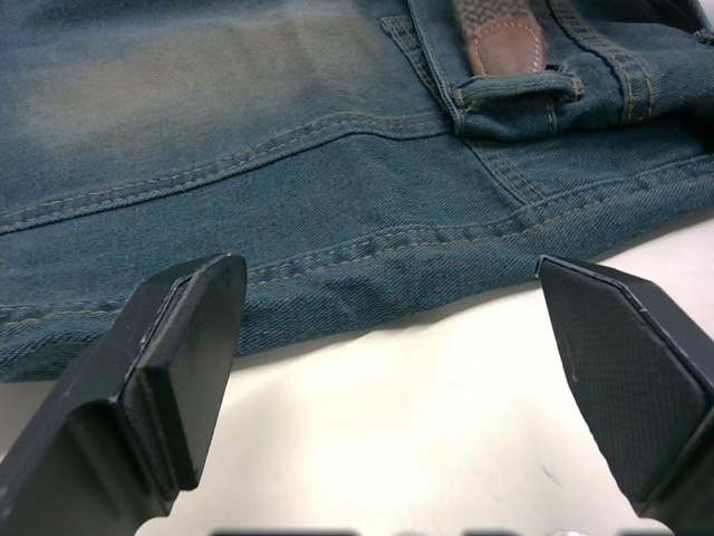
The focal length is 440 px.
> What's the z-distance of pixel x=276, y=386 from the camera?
15 cm
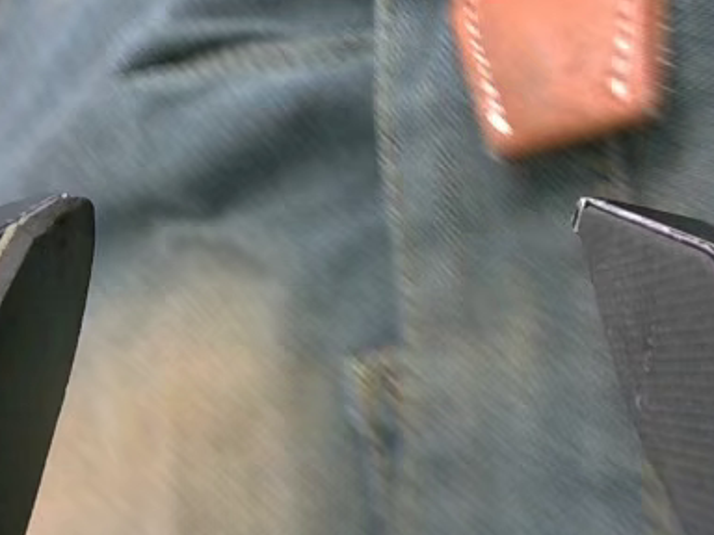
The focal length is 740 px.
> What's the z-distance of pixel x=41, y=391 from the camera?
8 cm
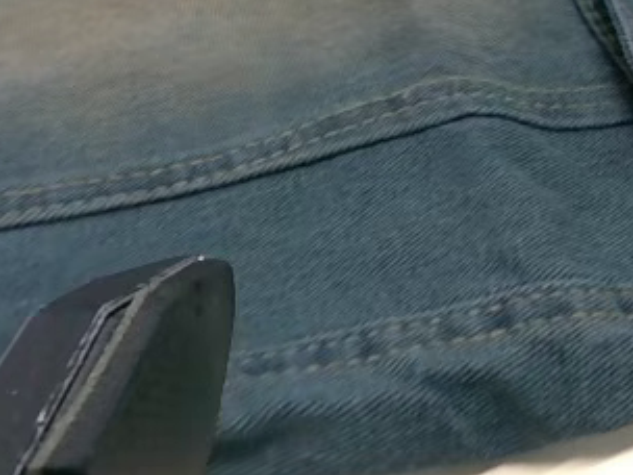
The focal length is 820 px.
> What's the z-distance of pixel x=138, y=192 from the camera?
18 cm
